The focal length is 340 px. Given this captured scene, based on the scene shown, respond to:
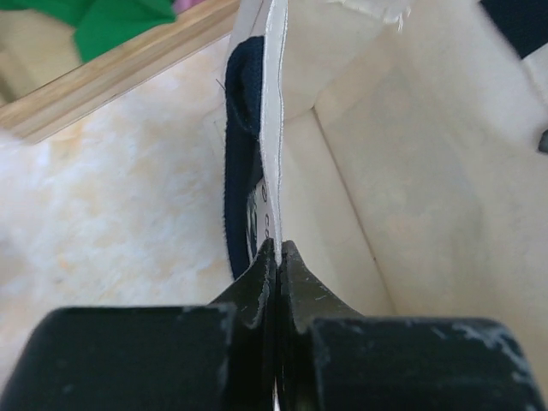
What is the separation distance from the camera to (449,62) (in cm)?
20.7

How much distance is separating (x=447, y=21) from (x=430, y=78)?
0.03 m

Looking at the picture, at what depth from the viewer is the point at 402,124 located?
260 millimetres

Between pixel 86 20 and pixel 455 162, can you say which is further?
pixel 86 20

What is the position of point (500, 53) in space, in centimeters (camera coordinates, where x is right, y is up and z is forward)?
(12.4, 8.5, 18.4)

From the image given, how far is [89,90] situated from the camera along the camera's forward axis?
31.1cm

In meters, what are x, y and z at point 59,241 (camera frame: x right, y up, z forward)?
(-0.215, -0.034, 0.325)

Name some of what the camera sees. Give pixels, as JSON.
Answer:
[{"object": "navy handle", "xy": [241, 163]}]

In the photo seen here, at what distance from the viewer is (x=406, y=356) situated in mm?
32

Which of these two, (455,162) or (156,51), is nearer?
(455,162)

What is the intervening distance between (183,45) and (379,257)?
0.30 meters

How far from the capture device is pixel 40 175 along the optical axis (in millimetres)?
329

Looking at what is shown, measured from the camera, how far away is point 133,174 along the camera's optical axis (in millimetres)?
344

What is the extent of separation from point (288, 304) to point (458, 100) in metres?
0.20

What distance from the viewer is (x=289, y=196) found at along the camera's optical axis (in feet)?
1.16

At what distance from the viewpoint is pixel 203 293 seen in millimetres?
342

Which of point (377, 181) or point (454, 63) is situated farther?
point (377, 181)

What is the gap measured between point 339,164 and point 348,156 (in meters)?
0.02
